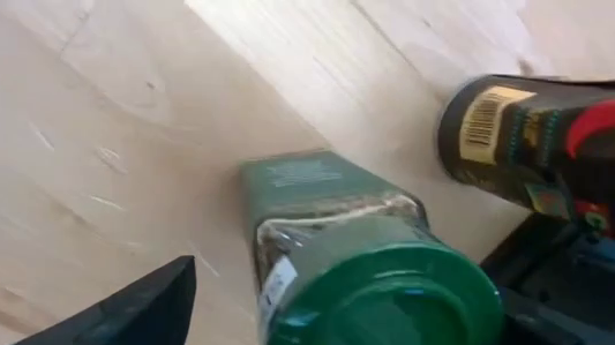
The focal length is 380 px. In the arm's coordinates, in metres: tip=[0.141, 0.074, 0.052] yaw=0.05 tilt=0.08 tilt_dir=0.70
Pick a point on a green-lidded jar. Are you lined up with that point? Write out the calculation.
Green-lidded jar: pixel (382, 315)
Spot straight below the gripper: (311, 273)
Offset right in the image ≈ 0.006 m
Offset up in the image ≈ 0.013 m (as if seen from straight overhead; perspective puts the point's pixel below the landing spot)
Image right, in the arm's axes = (cos(yaw), sin(yaw)) = (cos(0.05), sin(0.05)) = (0.999, 0.050)
Image up, in the arm's axes = (-sin(yaw), cos(yaw)) = (-0.050, 0.999)
Move = offset right × image right + offset up × image up = 0.006 × (0.999, 0.050) + 0.013 × (-0.050, 0.999) = (0.005, 0.013) m
Target = tip + move = (0.141, 0.074) + (0.005, 0.013) = (0.146, 0.087) m
Length of the move = √(0.005² + 0.013²) = 0.014 m
Lined up (within 0.02 m)? 0.014 < 0.02, so yes
